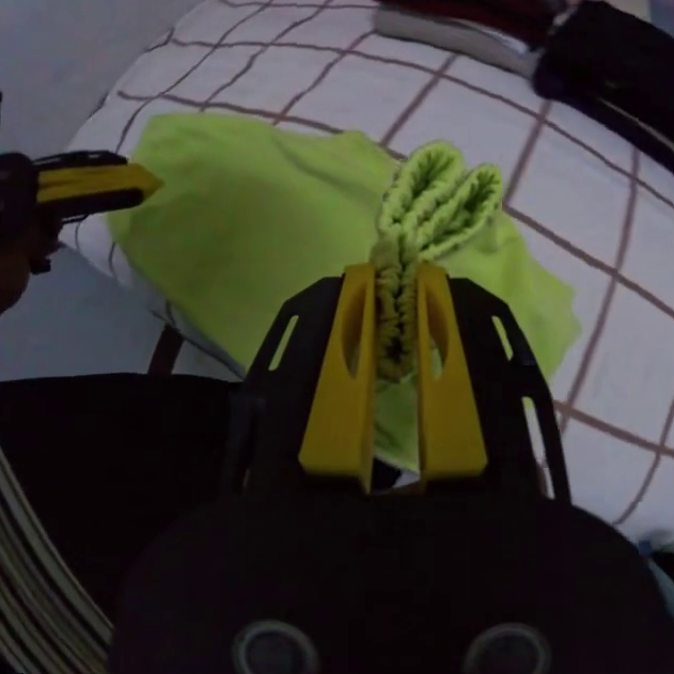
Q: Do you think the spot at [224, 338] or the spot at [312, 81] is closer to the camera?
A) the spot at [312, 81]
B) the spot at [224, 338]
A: B) the spot at [224, 338]
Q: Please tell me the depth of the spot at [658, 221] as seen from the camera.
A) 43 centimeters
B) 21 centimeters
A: B) 21 centimeters
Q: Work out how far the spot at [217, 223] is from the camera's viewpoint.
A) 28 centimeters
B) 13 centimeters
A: A) 28 centimeters
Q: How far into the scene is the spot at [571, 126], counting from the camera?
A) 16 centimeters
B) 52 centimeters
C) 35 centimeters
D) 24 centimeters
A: D) 24 centimeters
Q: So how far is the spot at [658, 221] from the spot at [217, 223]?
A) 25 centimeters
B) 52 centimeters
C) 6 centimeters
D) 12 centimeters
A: B) 52 centimeters
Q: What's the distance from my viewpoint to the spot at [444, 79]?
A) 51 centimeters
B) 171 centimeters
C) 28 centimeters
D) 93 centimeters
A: C) 28 centimeters
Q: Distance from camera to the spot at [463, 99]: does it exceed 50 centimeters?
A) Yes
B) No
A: B) No
